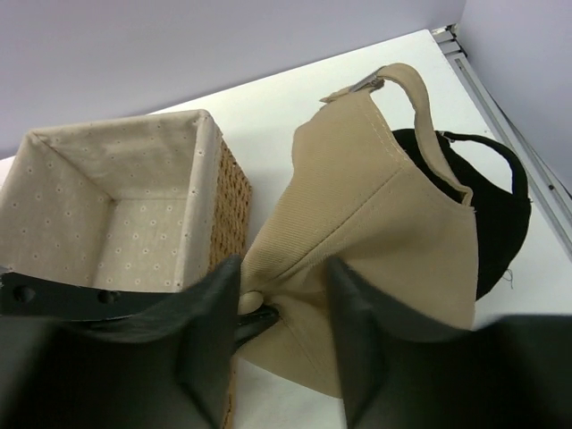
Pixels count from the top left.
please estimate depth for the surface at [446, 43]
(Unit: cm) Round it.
62cm.

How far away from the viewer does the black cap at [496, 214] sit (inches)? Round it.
10in.

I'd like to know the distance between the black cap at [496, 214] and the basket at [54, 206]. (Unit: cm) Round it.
51cm.

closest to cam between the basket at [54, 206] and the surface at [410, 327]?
The surface at [410, 327].

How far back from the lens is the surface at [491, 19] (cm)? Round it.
55cm.

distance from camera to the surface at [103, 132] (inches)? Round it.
17in.

